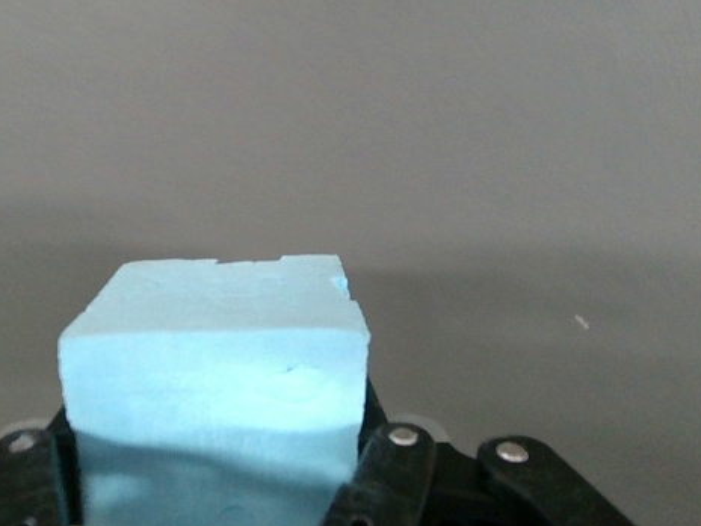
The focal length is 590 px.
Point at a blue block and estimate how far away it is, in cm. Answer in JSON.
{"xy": [213, 377], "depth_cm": 11.5}
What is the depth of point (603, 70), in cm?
26.4
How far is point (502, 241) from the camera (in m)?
0.279
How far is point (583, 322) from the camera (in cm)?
28.1
